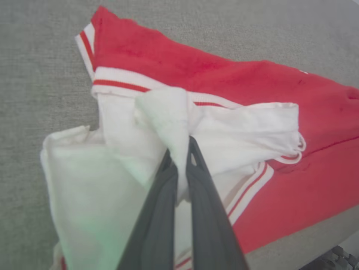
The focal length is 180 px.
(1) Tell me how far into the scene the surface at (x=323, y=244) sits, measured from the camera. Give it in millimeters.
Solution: ~186mm
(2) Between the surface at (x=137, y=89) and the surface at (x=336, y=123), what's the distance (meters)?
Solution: ~0.232m
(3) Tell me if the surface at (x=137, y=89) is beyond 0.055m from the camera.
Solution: yes
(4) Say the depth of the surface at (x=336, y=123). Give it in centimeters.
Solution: ~20.6cm
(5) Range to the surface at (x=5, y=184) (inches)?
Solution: ~4.4in
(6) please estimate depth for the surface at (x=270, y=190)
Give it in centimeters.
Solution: ~16.3cm
